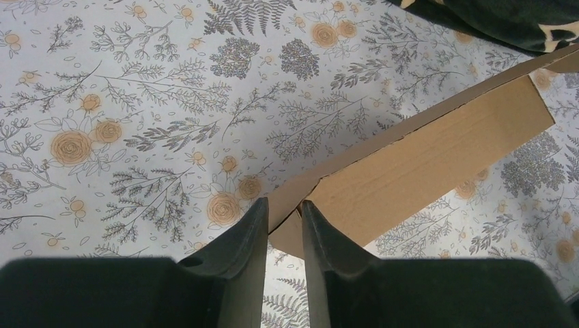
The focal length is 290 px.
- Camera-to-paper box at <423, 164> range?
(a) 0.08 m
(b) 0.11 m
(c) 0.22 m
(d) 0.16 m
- c
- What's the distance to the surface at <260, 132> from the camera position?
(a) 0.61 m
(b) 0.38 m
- b
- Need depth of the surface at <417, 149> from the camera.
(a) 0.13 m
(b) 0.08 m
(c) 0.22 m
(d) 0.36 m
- c
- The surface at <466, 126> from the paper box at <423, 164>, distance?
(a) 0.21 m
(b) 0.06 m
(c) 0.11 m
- b
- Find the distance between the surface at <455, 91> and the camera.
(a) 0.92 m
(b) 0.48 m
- b
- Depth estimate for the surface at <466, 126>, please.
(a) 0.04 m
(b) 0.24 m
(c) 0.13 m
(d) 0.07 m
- b
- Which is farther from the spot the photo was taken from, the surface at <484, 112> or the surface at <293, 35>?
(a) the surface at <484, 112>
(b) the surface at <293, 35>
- b
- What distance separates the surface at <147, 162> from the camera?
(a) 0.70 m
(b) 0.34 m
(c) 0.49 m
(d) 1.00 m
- b
